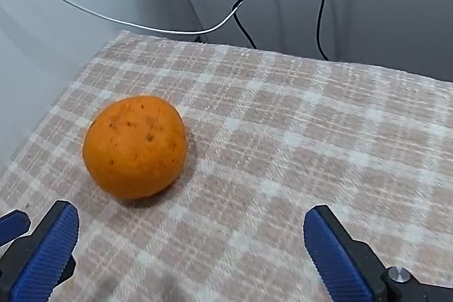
The physical width of the orange at (135, 143) comes out to seven centimetres.
The orange at (135, 143) is at a depth of nineteen centimetres.
